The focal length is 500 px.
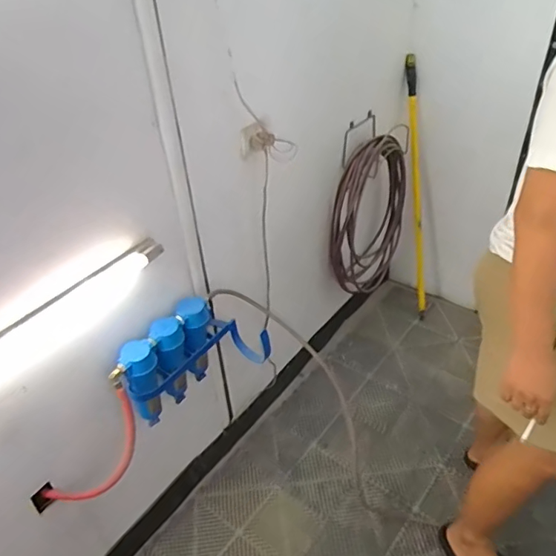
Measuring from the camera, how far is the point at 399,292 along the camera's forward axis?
238.5cm

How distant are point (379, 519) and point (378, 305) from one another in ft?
3.459

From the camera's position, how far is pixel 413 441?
6.025ft

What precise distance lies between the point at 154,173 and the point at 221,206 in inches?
9.70

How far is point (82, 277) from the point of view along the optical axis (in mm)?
1031

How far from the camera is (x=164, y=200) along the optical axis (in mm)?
1191

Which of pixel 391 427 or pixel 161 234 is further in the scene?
pixel 391 427

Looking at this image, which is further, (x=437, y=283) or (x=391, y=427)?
(x=437, y=283)

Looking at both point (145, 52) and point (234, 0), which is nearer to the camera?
point (145, 52)

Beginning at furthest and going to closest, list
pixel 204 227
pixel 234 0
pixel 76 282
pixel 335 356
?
1. pixel 335 356
2. pixel 204 227
3. pixel 234 0
4. pixel 76 282

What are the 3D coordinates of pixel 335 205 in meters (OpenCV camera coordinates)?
(0.211, -0.265, 1.874)

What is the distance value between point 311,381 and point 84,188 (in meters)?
1.323

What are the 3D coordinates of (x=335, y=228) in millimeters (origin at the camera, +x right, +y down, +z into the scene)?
(214, -186, 1904)

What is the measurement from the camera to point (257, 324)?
1681 mm

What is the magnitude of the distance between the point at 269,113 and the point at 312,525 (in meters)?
1.267

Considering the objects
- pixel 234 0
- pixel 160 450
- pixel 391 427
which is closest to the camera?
pixel 234 0

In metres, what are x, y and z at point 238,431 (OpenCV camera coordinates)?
(-0.150, 0.585, 1.872)

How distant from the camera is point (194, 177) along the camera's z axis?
4.115ft

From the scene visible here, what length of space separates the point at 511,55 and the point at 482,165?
43.8 cm

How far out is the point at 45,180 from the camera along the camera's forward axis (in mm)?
900

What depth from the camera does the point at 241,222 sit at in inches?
56.34

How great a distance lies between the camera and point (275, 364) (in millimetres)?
1873

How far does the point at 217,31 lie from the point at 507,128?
1530mm
